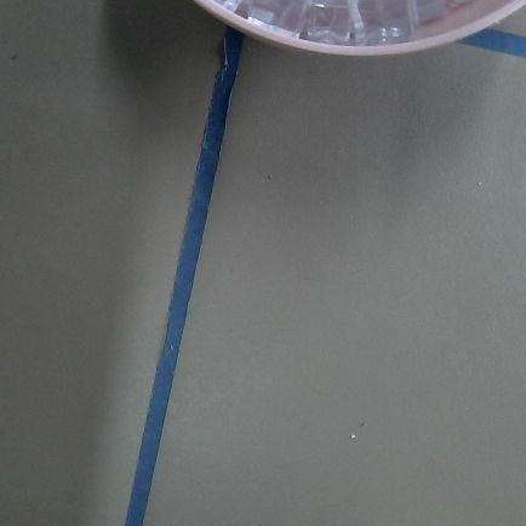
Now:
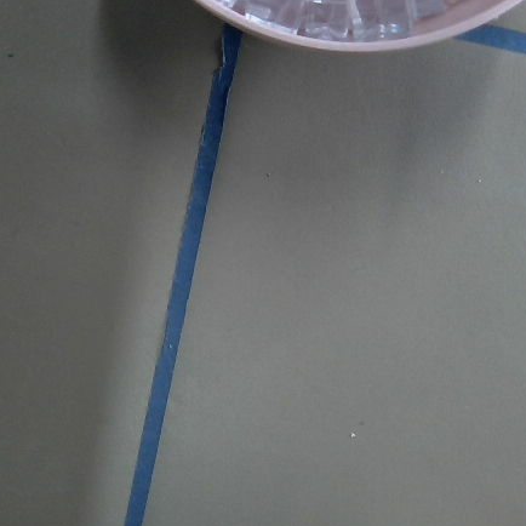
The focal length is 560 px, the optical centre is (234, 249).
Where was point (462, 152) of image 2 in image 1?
[462, 154]
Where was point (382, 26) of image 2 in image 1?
[384, 29]
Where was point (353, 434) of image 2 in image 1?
[353, 435]
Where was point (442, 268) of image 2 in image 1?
[443, 270]
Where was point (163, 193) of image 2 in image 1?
[164, 194]
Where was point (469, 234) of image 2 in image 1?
[469, 236]
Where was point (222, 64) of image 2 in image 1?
[224, 67]
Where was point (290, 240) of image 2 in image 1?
[291, 242]
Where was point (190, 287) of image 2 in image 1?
[192, 289]
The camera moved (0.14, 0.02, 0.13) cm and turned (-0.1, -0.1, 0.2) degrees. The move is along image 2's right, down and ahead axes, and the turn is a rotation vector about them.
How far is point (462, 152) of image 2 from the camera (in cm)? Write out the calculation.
In image 1: (462, 154)
Lens distortion: small
Corrected for the turn = (462, 154) rotated by (0.1, 0.1, -0.2) degrees = (463, 152)
Parallax in x = 463 - 462 = 1 px, too small to triangulate
Estimated depth: about 29.8 cm
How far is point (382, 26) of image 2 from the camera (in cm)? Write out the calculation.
In image 1: (384, 29)
Lens distortion: small
Corrected for the turn = (384, 29) rotated by (0.1, 0.1, -0.2) degrees = (384, 27)
Parallax in x = 384 - 382 = 2 px, too small to triangulate
Estimated depth: about 23.2 cm
